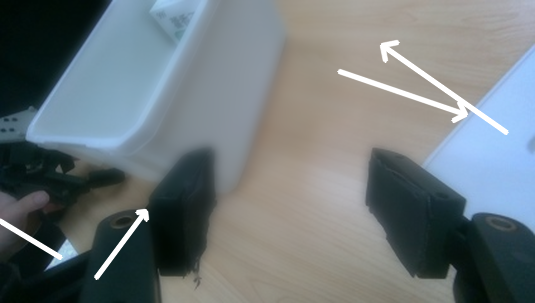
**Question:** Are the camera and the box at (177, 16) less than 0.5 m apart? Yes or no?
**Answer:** Yes

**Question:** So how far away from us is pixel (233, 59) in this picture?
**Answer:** The camera's distance to pixel (233, 59) comes out to 0.242 m.

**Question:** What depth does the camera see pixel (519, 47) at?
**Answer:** Pixel (519, 47) lies at roughly 0.209 m from the camera.

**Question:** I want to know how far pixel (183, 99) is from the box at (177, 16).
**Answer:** In the real scene, pixel (183, 99) and the box at (177, 16) are separated by 0.191 m, point to point.

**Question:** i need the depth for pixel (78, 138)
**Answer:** The distance from the camera to pixel (78, 138) is 0.196 m.

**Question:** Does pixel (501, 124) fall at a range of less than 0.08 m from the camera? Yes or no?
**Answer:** No

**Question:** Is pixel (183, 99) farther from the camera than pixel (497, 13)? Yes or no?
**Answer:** No

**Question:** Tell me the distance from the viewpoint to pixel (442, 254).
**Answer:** From where the picture was taken, pixel (442, 254) is about 0.070 m away.

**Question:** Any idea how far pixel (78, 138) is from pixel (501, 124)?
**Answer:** A string stretched from pixel (78, 138) to pixel (501, 124) would measure 0.280 m.

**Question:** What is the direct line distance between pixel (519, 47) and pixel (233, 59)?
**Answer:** The Euclidean distance from pixel (519, 47) to pixel (233, 59) measures 0.224 m.

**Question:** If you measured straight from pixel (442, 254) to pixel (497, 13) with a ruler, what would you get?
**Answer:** Measured in 3D, the distance from pixel (442, 254) to pixel (497, 13) is 0.260 m.

